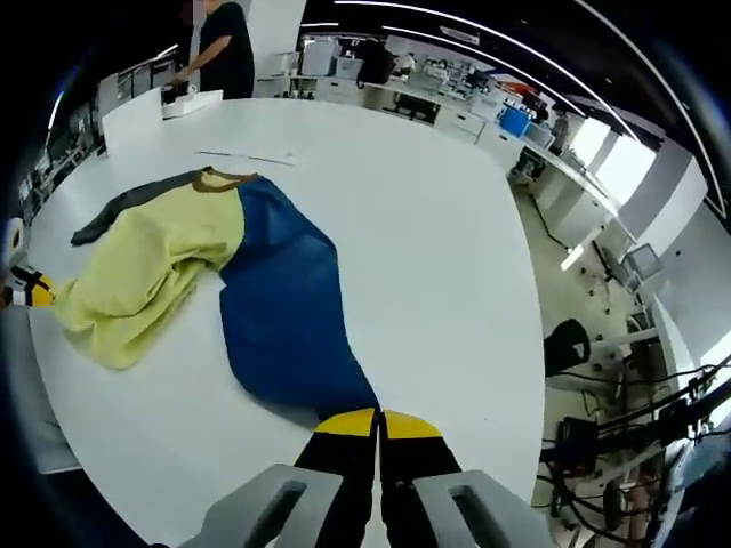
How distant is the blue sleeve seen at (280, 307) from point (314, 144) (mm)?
About 419 millimetres
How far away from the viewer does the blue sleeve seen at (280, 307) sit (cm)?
About 20.3 centimetres
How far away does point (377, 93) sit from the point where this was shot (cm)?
About 189.7 centimetres
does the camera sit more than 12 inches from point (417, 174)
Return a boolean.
True
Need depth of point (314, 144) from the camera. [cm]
About 44.1 centimetres
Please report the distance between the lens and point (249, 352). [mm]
About 177 millimetres
